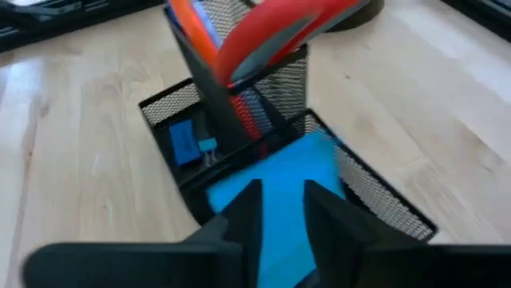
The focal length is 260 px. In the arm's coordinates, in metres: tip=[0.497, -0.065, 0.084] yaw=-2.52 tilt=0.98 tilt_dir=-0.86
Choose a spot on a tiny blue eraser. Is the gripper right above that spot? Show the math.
Tiny blue eraser: pixel (183, 142)
Where the gripper would land: (286, 229)
Offset right in the picture ≈ -0.086 m
Offset up in the picture ≈ 0.089 m
Picture right, in the arm's axes = (cos(yaw), sin(yaw)) = (cos(-2.52), sin(-2.52)) = (-0.813, -0.582)
Picture up, in the arm's axes = (-sin(yaw), cos(yaw)) = (0.582, -0.813)
Move = offset right × picture right + offset up × picture up = -0.086 × (-0.813, -0.582) + 0.089 × (0.582, -0.813) = (0.122, -0.022) m
Target = tip + move = (0.497, -0.065) + (0.122, -0.022) = (0.619, -0.087) m
Distance to move = √(0.122² + (-0.022)²) = 0.124 m
Lined up (within 0.02 m)? 0.124 ≥ 0.02, so no
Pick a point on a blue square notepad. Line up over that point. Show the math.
Blue square notepad: pixel (275, 192)
Where the gripper would land: (286, 229)
Offset right in the picture ≈ -0.006 m
Offset up in the picture ≈ 0.021 m
Picture right, in the arm's axes = (cos(yaw), sin(yaw)) = (cos(-2.52), sin(-2.52)) = (-0.813, -0.582)
Picture up, in the arm's axes = (-sin(yaw), cos(yaw)) = (0.582, -0.813)
Move = offset right × picture right + offset up × picture up = -0.006 × (-0.813, -0.582) + 0.021 × (0.582, -0.813) = (0.017, -0.014) m
Target = tip + move = (0.497, -0.065) + (0.017, -0.014) = (0.514, -0.079) m
Distance to move = √(0.017² + (-0.014)²) = 0.022 m
Lined up to begin with (within 0.02 m)? 0.022 ≥ 0.02, so no
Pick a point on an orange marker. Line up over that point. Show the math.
Orange marker: pixel (190, 18)
Where the gripper would land: (286, 229)
Offset right in the picture ≈ -0.047 m
Offset up in the picture ≈ 0.101 m
Picture right, in the arm's axes = (cos(yaw), sin(yaw)) = (cos(-2.52), sin(-2.52)) = (-0.813, -0.582)
Picture up, in the arm's axes = (-sin(yaw), cos(yaw)) = (0.582, -0.813)
Move = offset right × picture right + offset up × picture up = -0.047 × (-0.813, -0.582) + 0.101 × (0.582, -0.813) = (0.097, -0.055) m
Target = tip + move = (0.497, -0.065) + (0.097, -0.055) = (0.594, -0.120) m
Distance to move = √(0.097² + (-0.055)²) = 0.112 m
Lined up to begin with (within 0.02 m)? 0.112 ≥ 0.02, so no
